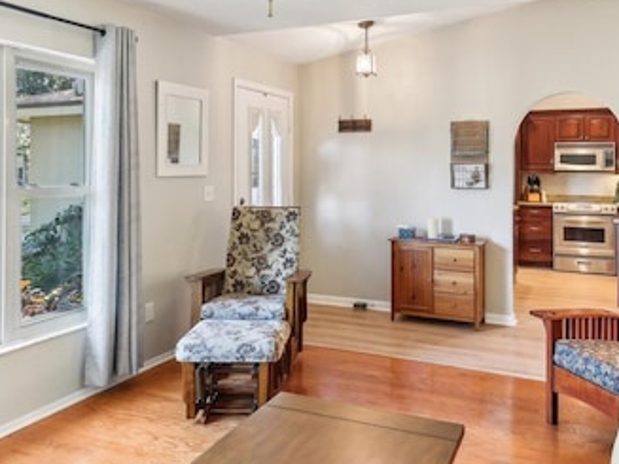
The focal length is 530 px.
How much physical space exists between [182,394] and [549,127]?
20.6 feet

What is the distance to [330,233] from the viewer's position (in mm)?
5661

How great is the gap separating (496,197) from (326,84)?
2109 millimetres

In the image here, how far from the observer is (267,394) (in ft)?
10.1

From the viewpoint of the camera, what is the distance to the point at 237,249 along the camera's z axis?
397 centimetres

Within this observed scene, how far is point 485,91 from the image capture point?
4.72 meters

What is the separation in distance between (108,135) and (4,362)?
1310 mm

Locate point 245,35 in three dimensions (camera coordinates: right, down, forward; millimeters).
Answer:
(-542, -1692, 4429)

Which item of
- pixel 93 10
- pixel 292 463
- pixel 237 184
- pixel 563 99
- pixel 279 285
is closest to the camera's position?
pixel 292 463

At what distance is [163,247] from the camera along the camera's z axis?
12.8 feet

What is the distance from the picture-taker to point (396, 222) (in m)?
5.30

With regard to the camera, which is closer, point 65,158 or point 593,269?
point 65,158

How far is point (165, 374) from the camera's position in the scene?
379 cm

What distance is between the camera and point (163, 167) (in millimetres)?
3836

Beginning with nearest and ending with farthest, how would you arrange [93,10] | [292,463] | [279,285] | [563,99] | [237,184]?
1. [292,463]
2. [93,10]
3. [279,285]
4. [237,184]
5. [563,99]

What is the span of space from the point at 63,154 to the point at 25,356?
1147mm

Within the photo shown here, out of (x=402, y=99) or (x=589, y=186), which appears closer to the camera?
(x=402, y=99)

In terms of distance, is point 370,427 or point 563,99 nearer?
point 370,427

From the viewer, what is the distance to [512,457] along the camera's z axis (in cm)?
265

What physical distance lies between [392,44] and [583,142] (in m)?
3.65

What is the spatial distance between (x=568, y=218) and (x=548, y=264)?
716 mm

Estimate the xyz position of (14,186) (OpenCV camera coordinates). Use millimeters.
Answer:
(-1578, -263, 2974)

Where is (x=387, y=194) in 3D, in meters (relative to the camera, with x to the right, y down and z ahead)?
(0.79, -0.40, 5.32)
